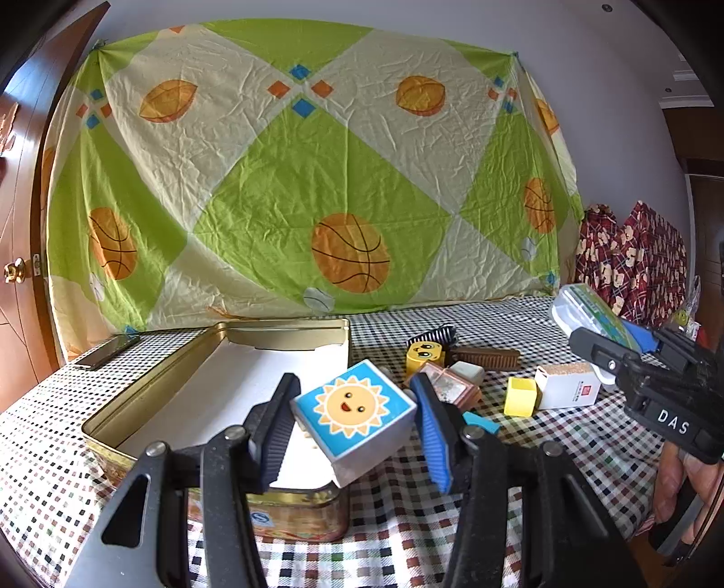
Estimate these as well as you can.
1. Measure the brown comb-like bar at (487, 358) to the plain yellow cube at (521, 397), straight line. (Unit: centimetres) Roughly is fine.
Roughly 10 cm.
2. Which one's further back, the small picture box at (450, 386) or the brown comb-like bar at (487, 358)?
the brown comb-like bar
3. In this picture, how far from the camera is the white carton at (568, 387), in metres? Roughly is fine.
The camera is 0.20 m from the white carton at (568, 387).
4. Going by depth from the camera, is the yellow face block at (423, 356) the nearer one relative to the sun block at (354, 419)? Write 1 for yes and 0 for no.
0
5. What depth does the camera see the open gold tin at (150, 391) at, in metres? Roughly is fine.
Its depth is about 0.21 m.
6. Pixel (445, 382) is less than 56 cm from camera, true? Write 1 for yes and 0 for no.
1
